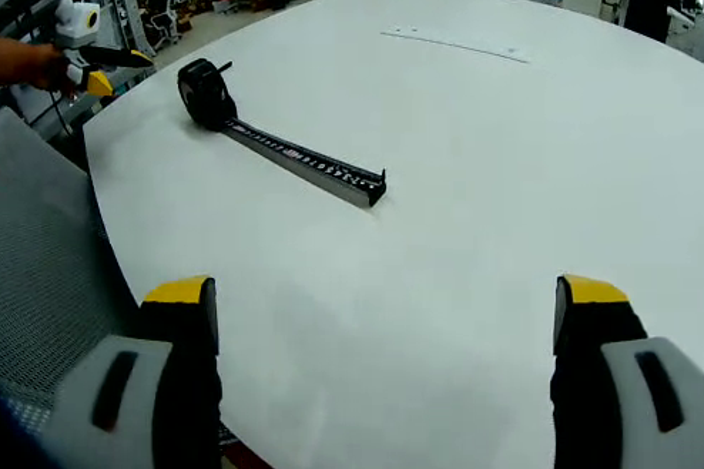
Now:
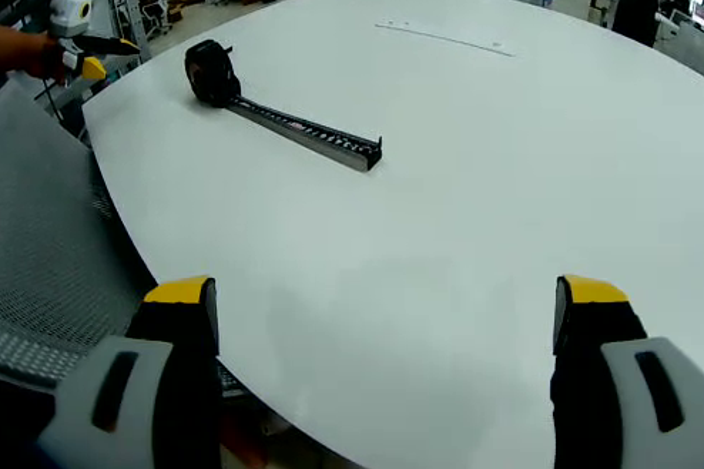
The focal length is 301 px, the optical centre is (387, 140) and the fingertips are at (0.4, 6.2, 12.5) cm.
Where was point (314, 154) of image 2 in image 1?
[312, 187]
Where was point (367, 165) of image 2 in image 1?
[370, 202]
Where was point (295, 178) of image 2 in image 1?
[291, 215]
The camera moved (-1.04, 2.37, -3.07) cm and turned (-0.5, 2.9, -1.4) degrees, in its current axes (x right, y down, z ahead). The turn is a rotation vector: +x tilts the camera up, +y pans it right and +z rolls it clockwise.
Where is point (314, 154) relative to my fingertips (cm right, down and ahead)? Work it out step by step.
Match in image 1: (312, 187)
Lens distortion: small
Corrected for the turn = (312, 187) rotated by (0.5, -2.9, 1.4) degrees = (295, 183)
Shift in y = 183 - 154 = 29 px
Pixels from centre = 183 - 140 = 43 px
Depth = (focal length × move down - pixels from centre × move ahead) / shift = (301 × 2.37 - 43 × (-3.07)) / 29 = (713.37 - (-132.01)) / 29 = 845.38 / 29 = 29.2 cm
Right of the camera ≈ -7.2 cm
Down from the camera ≈ 1.4 cm
Offset = (right, down, depth) - fingertips = (-7.2, 1.4, 29.2) - (0.4, 6.2, 12.5) = (-7.6, -4.8, 16.7) cm
Between the fingers? no
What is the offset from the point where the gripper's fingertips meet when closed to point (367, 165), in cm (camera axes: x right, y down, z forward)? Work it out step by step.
Match in image 1: (370, 202)
Lens distortion: small
Corrected for the turn = (370, 202) rotated by (0.5, -2.9, 1.4) degrees = (353, 199)
Shift in y = 199 - 165 = 34 px
Pixels from centre = 199 - 140 = 59 px
Depth = (focal length × move down - pixels from centre × move ahead) / shift = (301 × 2.37 - 59 × (-3.07)) / 34 = (713.37 - (-181.13)) / 34 = 894.5 / 34 = 26.3 cm
Right of the camera = (x - centre x) × depth / focal length = (367 - 387) × 26.3 / 301 = -1.7 cm
Down from the camera = (y - centre y) × depth / focal length = (165 - 140) × 26.3 / 301 = 2.2 cm
Offset = (right, down, depth) - fingertips = (-1.7, 2.2, 26.3) - (0.4, 6.2, 12.5) = (-2.1, -4.0, 13.8) cm
Between the fingers? no
